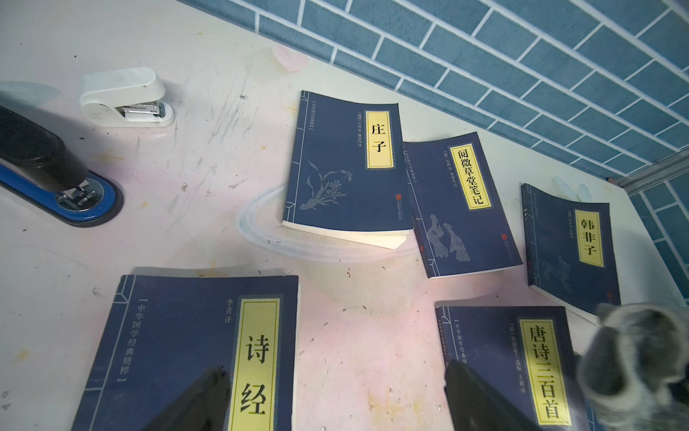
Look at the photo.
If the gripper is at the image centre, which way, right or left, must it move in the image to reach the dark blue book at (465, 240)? Right.
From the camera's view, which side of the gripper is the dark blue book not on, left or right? Left.
